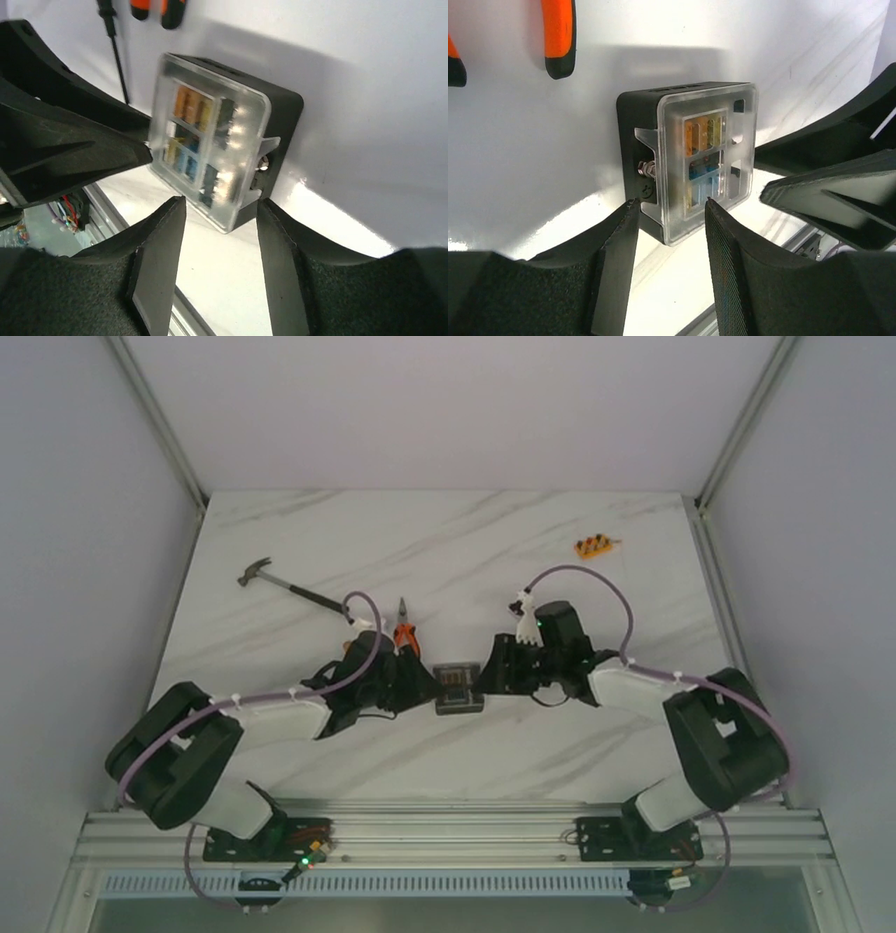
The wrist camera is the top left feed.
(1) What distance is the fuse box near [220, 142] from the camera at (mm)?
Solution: 148 mm
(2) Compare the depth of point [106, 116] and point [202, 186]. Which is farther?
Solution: point [106, 116]
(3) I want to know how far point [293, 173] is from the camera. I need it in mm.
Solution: 165 mm
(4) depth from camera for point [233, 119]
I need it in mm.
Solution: 139 mm
